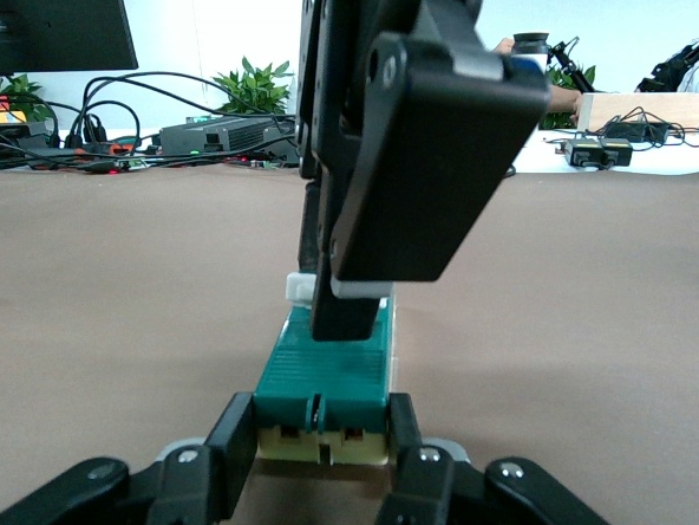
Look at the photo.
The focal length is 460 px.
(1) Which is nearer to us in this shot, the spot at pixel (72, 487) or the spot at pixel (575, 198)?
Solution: The spot at pixel (72, 487)
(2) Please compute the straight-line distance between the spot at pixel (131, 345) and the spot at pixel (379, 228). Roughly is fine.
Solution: 175 mm
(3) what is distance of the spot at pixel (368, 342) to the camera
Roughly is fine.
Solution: 173 mm
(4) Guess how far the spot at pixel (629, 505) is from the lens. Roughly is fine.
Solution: 138 mm
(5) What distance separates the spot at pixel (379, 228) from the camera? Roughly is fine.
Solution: 113 mm
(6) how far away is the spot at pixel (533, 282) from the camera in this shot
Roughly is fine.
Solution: 293 mm
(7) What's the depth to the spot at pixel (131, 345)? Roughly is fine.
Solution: 232 mm
